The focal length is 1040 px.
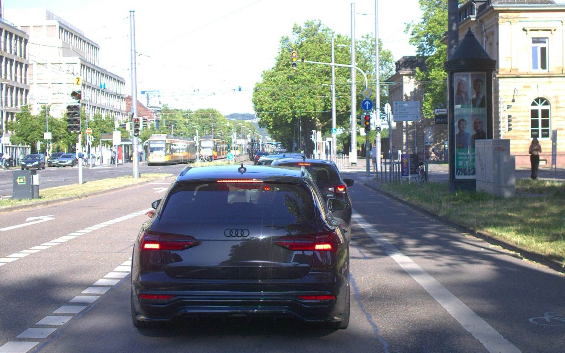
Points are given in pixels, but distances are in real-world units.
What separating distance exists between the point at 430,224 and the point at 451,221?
591 mm

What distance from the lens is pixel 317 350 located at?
27.0 feet

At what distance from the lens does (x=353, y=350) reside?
27.2 ft

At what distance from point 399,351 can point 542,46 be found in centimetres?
6155

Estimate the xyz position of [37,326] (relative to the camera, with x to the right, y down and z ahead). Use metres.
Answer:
(-2.19, 1.33, 9.28)

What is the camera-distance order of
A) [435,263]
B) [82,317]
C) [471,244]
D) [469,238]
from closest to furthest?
[82,317]
[435,263]
[471,244]
[469,238]

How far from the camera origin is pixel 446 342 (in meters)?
8.70

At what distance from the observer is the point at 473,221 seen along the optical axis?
70.9 feet

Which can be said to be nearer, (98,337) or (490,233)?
(98,337)

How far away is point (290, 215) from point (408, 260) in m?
7.39

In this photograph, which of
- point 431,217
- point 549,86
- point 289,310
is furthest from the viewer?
point 549,86

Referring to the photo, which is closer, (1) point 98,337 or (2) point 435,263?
(1) point 98,337

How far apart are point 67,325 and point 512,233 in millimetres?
10590

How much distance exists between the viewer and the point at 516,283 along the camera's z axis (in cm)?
1264

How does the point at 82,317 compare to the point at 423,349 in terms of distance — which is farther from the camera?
the point at 82,317

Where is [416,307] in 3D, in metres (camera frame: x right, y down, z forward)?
(1.37, 1.33, 10.59)

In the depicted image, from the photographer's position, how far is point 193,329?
28.0 feet

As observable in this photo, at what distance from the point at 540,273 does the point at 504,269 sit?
660 millimetres

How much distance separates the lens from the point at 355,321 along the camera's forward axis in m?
9.67

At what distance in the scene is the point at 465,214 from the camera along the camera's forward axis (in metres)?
23.6

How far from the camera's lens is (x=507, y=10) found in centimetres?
6641

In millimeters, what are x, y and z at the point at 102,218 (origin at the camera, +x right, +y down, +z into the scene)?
(-4088, 952, 23522)

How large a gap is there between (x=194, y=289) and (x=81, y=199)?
2405 centimetres
